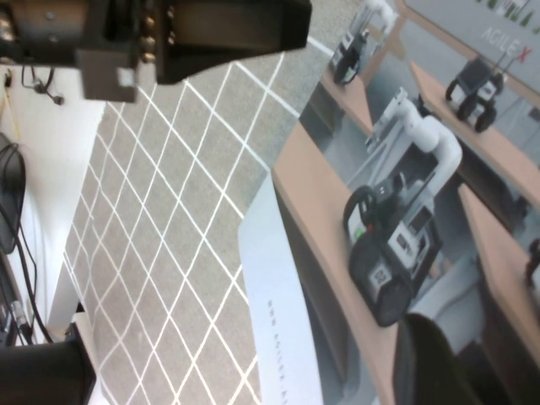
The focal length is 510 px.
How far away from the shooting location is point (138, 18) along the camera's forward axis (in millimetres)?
214

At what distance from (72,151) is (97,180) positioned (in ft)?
0.324

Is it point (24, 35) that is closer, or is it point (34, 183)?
point (24, 35)

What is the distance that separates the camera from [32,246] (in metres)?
0.712

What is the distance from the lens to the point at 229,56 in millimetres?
240

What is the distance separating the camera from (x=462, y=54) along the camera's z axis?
19.4 cm

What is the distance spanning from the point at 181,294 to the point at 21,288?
46.8 cm

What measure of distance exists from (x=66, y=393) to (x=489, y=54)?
1.515ft

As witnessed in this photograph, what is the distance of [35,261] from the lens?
0.697 metres

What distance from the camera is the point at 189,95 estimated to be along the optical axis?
389 millimetres

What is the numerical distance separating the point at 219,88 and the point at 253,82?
39 millimetres

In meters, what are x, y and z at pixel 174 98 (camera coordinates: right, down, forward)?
(-0.075, -0.092, 0.408)

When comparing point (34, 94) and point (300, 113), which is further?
point (34, 94)

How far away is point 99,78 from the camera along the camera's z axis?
17.8 cm

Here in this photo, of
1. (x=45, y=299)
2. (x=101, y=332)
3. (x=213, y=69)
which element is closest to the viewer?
(x=213, y=69)

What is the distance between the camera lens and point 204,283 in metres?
0.362

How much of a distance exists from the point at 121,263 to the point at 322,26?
292 millimetres

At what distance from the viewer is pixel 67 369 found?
1.602 feet

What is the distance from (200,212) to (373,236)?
0.180 metres

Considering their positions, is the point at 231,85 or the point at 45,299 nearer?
the point at 231,85

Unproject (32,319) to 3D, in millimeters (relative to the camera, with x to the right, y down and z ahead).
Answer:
(-317, 142, 694)

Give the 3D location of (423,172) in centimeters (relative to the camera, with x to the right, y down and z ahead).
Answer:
(6.1, -1.6, 20.3)

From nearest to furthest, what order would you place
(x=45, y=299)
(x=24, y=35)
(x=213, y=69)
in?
1. (x=24, y=35)
2. (x=213, y=69)
3. (x=45, y=299)
